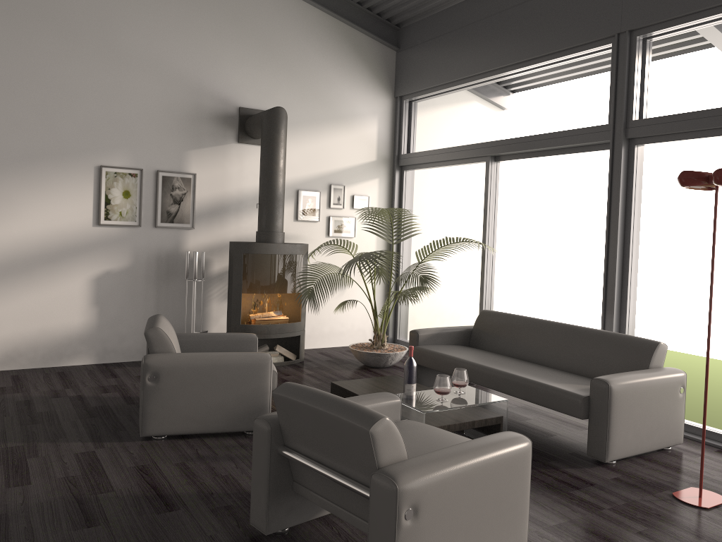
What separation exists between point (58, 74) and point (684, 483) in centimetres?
597

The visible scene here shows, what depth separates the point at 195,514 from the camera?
2994 mm

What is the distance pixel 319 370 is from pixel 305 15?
13.0ft

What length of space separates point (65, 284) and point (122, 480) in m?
3.11

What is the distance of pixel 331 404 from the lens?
2.47 m

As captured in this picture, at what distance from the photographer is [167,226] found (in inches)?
251

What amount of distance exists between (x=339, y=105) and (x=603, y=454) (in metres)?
4.91

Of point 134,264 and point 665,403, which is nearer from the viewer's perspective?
point 665,403

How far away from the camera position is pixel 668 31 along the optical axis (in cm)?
486

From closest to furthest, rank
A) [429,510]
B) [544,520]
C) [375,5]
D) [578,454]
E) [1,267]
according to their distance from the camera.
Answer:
[429,510] < [544,520] < [578,454] < [1,267] < [375,5]

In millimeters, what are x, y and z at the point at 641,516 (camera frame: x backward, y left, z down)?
(-3168, -1421, 1368)

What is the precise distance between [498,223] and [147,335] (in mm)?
5807

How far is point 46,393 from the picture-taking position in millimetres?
4978

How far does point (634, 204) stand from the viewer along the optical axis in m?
5.01

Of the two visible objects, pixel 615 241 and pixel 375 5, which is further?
pixel 375 5

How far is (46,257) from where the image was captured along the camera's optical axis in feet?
19.1

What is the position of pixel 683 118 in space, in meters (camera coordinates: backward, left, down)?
(-4.60, -2.38, -0.94)

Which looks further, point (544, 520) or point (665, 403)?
point (665, 403)

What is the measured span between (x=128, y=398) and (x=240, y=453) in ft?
5.11

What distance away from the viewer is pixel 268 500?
2749 millimetres

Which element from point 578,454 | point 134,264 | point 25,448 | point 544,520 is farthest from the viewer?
point 134,264

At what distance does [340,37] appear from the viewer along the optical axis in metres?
7.34

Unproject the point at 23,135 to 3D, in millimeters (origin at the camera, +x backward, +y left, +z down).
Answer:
(-5678, 3066, -1007)
